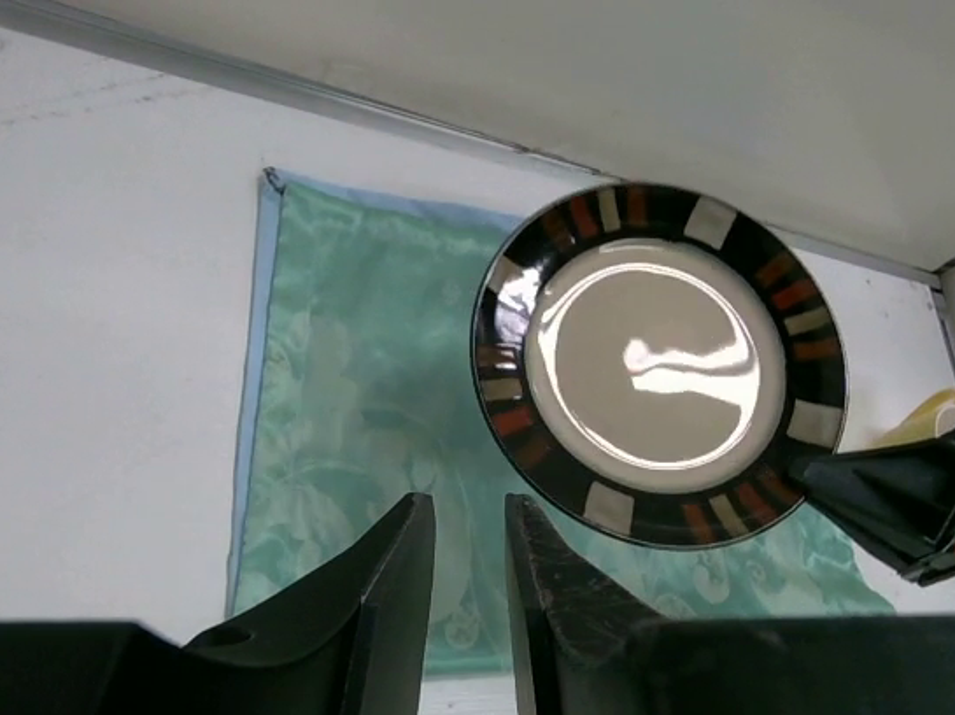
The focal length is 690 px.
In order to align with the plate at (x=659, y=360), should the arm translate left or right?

right

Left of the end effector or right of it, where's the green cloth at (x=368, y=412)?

left

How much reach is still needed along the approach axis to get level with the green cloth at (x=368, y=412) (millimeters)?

251 millimeters

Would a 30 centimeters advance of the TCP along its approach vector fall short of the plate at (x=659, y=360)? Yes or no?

no

